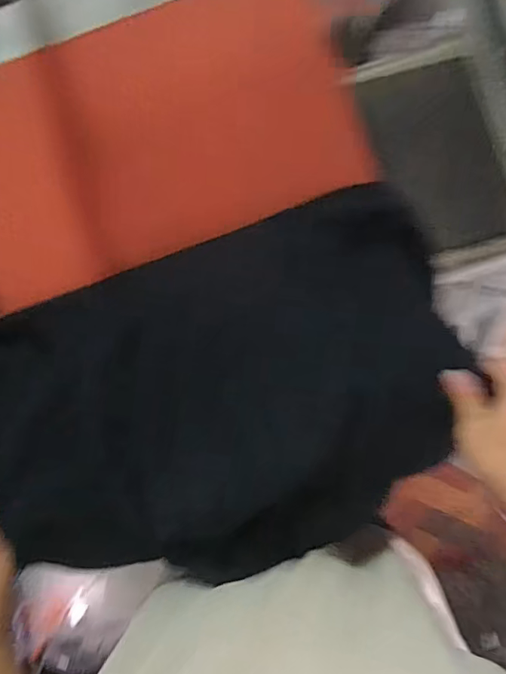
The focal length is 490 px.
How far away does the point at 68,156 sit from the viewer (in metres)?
0.499

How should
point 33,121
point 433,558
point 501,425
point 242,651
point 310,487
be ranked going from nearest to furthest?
point 242,651 → point 501,425 → point 310,487 → point 33,121 → point 433,558

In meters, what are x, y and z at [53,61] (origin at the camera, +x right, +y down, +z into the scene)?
(-0.196, -0.263, 0.506)

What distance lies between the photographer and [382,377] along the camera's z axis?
0.485m

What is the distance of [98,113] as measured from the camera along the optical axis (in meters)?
0.507

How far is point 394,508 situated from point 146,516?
114.7 cm

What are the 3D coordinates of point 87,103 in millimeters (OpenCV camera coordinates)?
(-163, -223, 505)

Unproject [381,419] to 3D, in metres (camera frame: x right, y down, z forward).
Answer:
(0.125, 0.084, 0.485)

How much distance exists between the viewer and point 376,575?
1.292 feet

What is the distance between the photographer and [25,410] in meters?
0.482

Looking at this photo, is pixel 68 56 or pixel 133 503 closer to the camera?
pixel 133 503

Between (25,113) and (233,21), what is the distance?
0.223m

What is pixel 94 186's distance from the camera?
1.665ft

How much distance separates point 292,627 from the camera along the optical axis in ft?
0.994

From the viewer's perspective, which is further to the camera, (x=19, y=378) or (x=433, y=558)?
(x=433, y=558)

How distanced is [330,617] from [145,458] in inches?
8.52

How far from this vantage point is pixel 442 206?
2.061ft

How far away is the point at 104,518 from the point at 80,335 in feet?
0.595

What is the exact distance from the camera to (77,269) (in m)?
0.502

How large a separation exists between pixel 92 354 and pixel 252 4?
0.372m

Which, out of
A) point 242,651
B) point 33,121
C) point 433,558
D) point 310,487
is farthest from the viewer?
point 433,558

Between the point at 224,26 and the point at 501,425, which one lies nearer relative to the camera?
the point at 501,425
